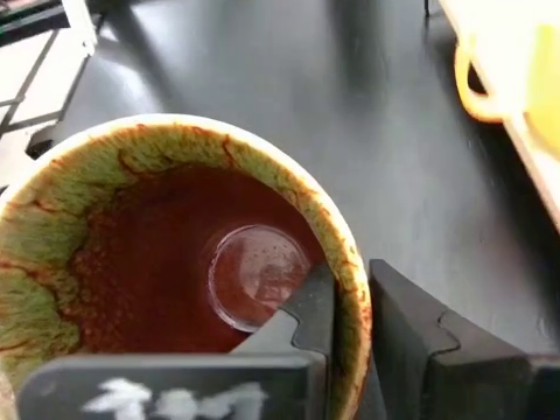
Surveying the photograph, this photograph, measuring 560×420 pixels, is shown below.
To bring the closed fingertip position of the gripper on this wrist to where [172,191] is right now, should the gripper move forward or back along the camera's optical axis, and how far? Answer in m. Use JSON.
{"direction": "forward", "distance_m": 0.031}

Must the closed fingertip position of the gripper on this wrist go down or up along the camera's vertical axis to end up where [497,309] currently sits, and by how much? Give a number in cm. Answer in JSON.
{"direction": "down", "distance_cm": 3.4}

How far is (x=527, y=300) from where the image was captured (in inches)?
7.41

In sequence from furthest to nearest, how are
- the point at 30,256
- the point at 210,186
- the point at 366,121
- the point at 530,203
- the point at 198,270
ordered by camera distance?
the point at 366,121 → the point at 530,203 → the point at 198,270 → the point at 210,186 → the point at 30,256

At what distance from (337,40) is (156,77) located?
0.210m

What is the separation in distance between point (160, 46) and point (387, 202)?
373 millimetres

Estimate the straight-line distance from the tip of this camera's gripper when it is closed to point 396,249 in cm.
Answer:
13.3

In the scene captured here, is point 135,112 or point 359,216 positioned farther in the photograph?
point 135,112

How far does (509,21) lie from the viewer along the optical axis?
25.2 centimetres

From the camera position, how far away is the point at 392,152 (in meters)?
0.272

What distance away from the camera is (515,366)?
3.6 cm

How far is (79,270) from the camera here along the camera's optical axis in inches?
5.14

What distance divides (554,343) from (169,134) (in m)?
0.199

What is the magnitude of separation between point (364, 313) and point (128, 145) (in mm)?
74

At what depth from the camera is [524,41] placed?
23.9 cm

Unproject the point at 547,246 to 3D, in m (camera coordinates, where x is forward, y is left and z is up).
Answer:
(0.199, -0.151, -0.021)

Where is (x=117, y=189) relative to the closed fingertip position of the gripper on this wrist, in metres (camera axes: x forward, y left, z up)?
(0.016, 0.071, 0.026)

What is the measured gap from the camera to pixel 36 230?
4.44 inches

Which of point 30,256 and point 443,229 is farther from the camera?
point 443,229

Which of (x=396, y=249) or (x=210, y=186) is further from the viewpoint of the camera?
(x=396, y=249)

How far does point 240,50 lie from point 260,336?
403mm

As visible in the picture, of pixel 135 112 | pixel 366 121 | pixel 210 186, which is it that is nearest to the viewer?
pixel 210 186

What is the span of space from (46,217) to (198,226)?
60mm

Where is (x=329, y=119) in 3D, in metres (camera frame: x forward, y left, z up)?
(0.314, -0.042, 0.076)

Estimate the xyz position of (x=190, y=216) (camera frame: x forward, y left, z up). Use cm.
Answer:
(15.7, 3.6, -0.3)

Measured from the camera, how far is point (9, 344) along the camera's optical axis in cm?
10.8

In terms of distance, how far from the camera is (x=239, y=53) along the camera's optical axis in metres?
0.414
